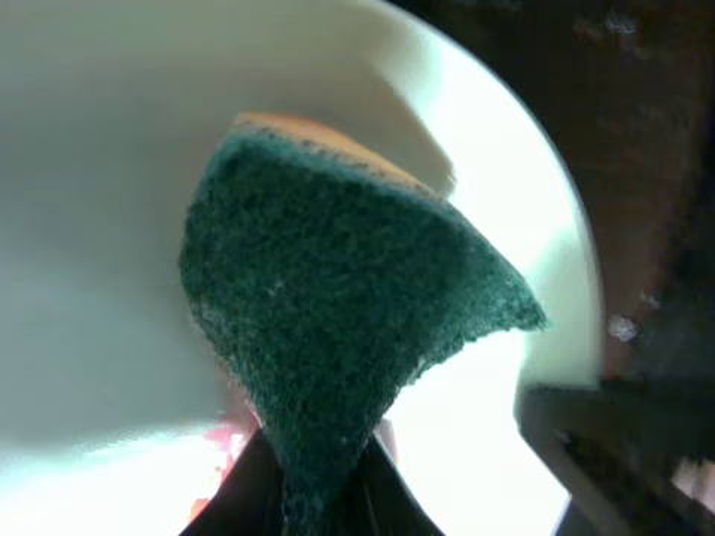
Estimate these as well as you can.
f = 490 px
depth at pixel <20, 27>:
2.7 inches
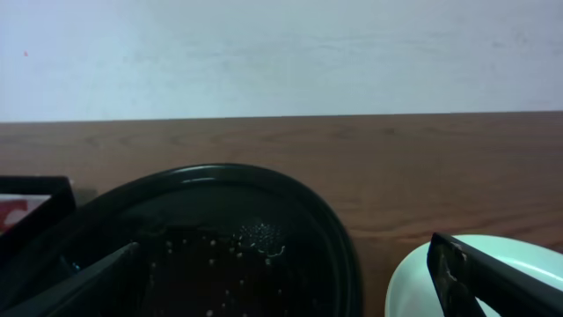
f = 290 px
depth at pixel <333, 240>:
11.8 inches
